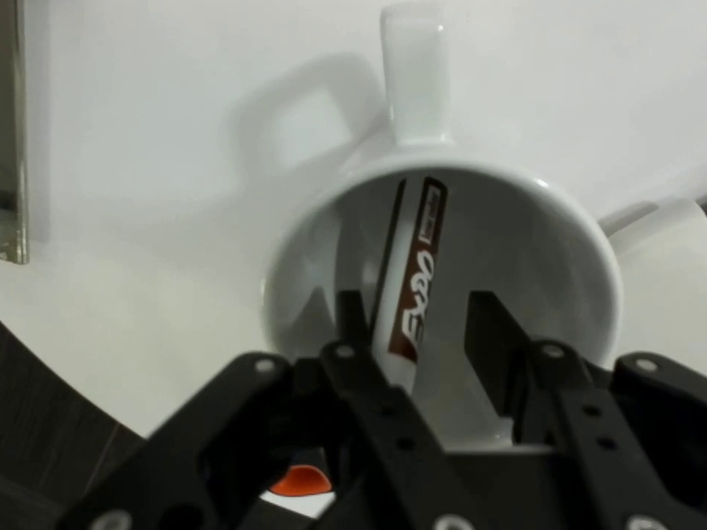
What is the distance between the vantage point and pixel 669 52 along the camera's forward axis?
18.8cm

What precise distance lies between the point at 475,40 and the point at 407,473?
0.161 metres

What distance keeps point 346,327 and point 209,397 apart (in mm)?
46

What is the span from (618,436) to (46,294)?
0.864ft

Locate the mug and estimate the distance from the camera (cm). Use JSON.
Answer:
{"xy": [602, 287], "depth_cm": 13.7}

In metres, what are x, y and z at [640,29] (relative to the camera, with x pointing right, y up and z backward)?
(0.094, 0.078, -0.186)

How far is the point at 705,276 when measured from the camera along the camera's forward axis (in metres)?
0.194

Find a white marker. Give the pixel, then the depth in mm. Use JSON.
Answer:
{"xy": [406, 294], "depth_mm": 165}

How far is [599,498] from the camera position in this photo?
0.077 meters

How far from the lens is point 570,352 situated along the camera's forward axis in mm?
130

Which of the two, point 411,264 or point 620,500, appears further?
point 411,264

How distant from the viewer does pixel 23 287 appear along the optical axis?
26.3 centimetres

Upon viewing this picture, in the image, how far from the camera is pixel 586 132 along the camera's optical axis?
0.203 m

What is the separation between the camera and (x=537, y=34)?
19.0 centimetres

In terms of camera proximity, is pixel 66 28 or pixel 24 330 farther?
pixel 24 330

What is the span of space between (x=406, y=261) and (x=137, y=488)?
10.7 centimetres

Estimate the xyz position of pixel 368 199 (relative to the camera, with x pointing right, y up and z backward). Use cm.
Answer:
(0.6, 2.6, -21.4)

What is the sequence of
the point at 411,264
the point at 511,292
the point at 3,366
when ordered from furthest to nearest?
the point at 3,366, the point at 511,292, the point at 411,264

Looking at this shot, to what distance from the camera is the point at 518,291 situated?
0.625 ft
